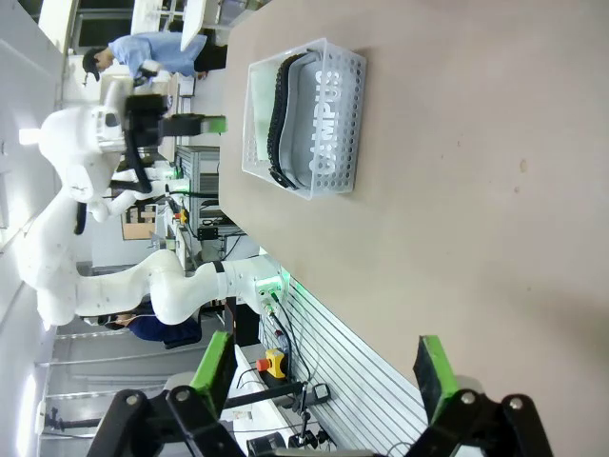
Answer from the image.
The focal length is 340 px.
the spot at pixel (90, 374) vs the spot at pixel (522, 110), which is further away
The spot at pixel (90, 374)

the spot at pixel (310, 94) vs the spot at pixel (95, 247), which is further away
The spot at pixel (95, 247)

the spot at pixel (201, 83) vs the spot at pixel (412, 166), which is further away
The spot at pixel (201, 83)

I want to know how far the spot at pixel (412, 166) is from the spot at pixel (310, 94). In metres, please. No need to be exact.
0.2 m

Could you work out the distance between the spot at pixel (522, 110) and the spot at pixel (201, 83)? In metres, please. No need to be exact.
4.5 m

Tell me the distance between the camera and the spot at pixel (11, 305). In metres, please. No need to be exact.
2.3 m

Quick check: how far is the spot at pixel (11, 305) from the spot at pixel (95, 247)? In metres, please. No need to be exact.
1.9 m

